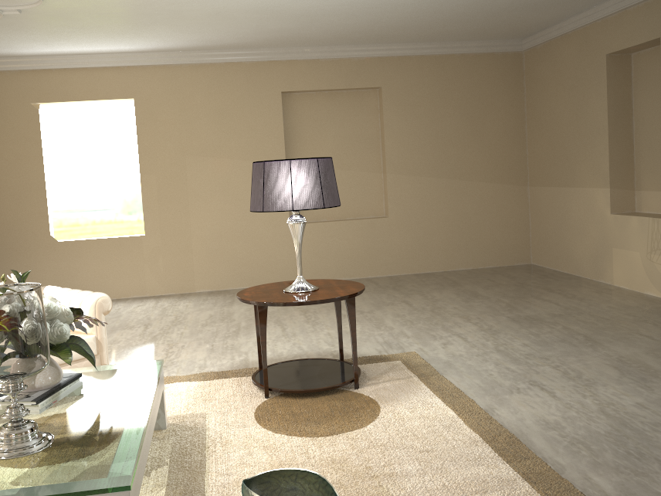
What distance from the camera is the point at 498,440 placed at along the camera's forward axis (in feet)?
9.07

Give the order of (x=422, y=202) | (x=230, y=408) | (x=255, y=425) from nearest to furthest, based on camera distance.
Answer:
(x=255, y=425) → (x=230, y=408) → (x=422, y=202)

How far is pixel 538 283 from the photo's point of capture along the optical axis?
620 cm

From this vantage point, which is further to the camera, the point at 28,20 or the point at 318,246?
the point at 318,246

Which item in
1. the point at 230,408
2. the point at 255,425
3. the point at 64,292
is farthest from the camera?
the point at 64,292

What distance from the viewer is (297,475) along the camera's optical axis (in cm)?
185

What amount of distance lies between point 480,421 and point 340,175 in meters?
4.43

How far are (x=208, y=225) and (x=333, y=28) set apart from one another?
227 centimetres

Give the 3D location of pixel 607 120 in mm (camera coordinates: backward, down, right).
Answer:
(-5804, -1076, 2325)

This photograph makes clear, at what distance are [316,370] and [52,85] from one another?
4328 millimetres

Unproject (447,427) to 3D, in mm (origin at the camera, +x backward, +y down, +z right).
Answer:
(-2922, 754, 491)

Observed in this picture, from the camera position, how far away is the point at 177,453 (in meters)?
2.78

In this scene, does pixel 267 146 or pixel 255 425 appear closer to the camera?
pixel 255 425

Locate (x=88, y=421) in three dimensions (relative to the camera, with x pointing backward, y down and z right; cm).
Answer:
(-656, 167, -233)

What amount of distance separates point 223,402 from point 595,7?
456 centimetres

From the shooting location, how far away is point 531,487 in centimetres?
236

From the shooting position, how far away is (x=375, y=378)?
3639 mm

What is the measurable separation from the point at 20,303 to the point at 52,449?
5.09 metres

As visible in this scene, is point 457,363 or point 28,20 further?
point 28,20

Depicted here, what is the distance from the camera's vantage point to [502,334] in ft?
14.7

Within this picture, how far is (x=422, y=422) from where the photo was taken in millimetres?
2984

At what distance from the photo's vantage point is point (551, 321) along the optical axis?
4752 millimetres

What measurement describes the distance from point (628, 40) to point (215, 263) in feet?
13.7
